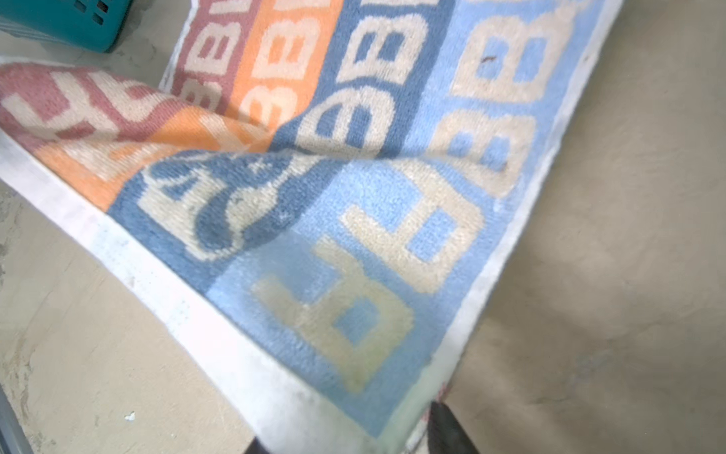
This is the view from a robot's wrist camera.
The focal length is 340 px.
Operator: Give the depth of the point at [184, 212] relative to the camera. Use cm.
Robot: It's about 11.3cm away.
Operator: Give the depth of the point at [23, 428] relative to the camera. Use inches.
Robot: About 9.8in.
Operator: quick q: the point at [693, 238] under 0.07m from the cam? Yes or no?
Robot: No
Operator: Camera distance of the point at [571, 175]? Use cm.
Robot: Looks like 12.7cm.
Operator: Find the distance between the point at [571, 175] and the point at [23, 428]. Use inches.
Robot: The distance is about 15.3in.
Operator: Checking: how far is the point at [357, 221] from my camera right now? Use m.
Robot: Roughly 0.115m from the viewpoint.
